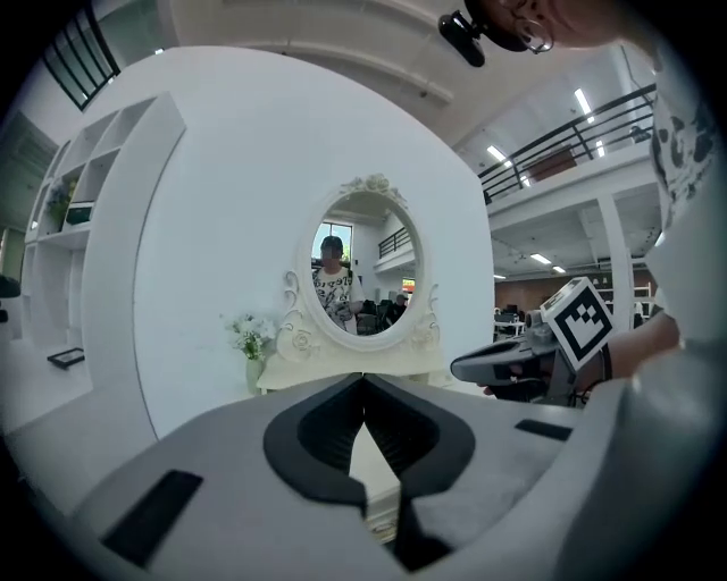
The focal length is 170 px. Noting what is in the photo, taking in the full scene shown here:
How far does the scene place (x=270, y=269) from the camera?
1.814 ft

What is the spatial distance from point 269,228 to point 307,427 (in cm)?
64.8

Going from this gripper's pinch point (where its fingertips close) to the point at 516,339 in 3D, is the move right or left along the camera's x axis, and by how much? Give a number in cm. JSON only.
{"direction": "right", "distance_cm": 19.8}

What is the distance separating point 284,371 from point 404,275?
588 mm

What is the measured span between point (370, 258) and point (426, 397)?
2.095ft

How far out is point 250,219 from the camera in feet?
1.73

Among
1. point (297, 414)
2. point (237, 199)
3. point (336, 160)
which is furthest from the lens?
point (336, 160)

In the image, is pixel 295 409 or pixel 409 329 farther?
pixel 409 329

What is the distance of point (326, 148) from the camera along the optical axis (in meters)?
0.61

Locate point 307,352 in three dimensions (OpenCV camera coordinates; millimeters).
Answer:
(-184, 201, 534)

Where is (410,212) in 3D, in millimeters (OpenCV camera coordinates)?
(206, -343, 691)

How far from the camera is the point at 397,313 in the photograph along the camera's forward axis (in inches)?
27.41

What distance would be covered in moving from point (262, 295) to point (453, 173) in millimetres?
1279

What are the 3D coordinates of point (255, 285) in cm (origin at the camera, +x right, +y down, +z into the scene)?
(-37.1, -2.1, 53.2)

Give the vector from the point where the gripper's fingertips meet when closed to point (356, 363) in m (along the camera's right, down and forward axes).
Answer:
(-0.033, 0.207, 0.481)

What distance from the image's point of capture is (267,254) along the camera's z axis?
0.55m

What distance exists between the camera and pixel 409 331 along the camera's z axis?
0.66 m

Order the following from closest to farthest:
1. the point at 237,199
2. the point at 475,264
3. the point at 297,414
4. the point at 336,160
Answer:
the point at 297,414, the point at 237,199, the point at 336,160, the point at 475,264

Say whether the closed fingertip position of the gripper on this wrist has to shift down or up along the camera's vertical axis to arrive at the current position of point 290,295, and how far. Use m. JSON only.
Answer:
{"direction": "up", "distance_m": 0.040}

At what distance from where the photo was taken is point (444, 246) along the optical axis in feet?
2.57

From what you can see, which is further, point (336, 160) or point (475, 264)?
point (475, 264)

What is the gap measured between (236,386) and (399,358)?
619 mm

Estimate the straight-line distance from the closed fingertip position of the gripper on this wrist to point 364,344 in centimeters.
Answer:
49.9

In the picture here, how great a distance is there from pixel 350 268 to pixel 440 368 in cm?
50.4

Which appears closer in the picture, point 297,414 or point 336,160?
point 297,414

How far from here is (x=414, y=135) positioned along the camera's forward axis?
807mm

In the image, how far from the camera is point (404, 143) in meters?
0.76
